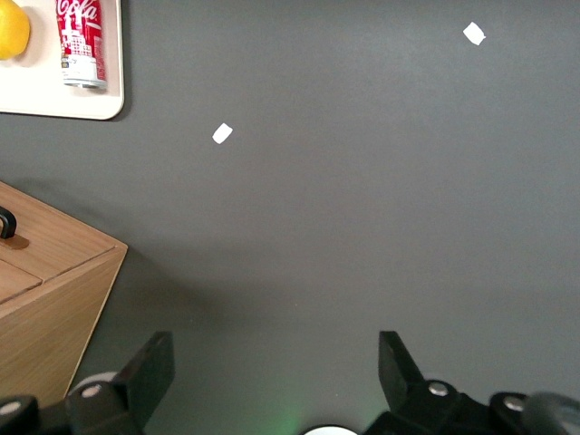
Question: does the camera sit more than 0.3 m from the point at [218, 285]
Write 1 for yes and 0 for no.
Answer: 1

